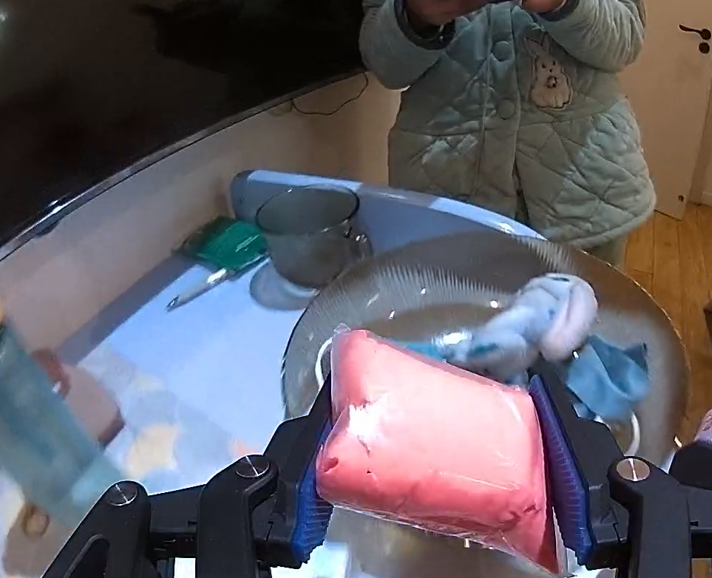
[request] How much is the distance from the spot at (91, 432) to the spot at (395, 400), in mm? A rough figure will do.
[reply] 328 mm.
[request] Which one is closer to the lens, the spot at (91, 432) or the spot at (585, 106), in this image?
[reply] The spot at (91, 432).
[request] distance camera the spot at (381, 280)
[mm] A rough figure will do.
[reply] 378 mm.
[request] quick q: the spot at (72, 77) under 100 mm from the cam? Yes or no?
[reply] No.
